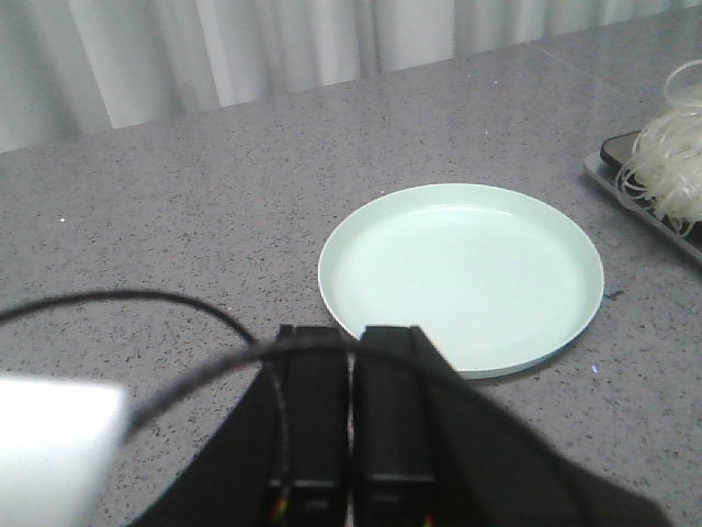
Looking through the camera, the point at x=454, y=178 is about 47.0 cm away.
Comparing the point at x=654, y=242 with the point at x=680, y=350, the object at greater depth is the point at x=654, y=242.
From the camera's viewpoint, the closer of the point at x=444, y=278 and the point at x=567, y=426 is the point at x=567, y=426.
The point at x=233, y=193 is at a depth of 48.9 cm.
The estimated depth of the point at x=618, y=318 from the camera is 32.9 cm.
